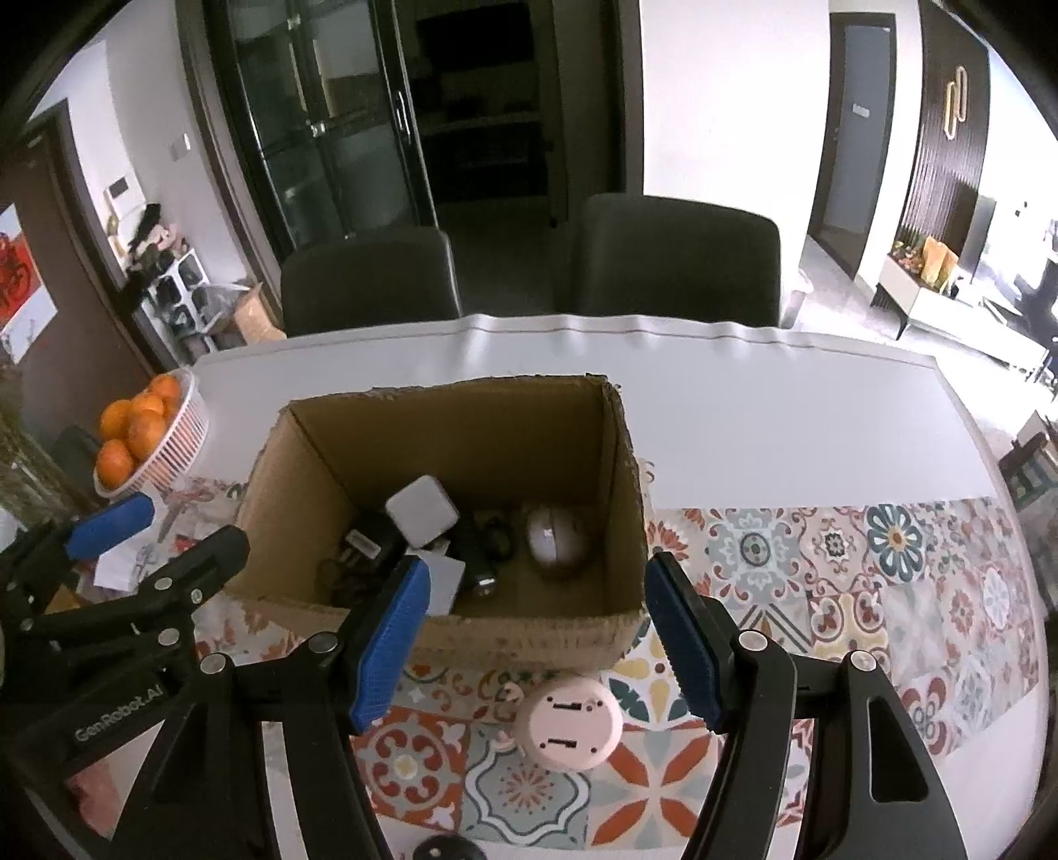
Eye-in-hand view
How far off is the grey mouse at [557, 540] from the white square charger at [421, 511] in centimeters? About 10.4 cm
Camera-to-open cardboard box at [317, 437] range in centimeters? About 28.3 cm
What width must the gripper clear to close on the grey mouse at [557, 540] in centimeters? About 4.8 cm
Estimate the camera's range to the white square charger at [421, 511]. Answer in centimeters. About 29.4 cm
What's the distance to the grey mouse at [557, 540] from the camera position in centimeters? About 30.4 cm
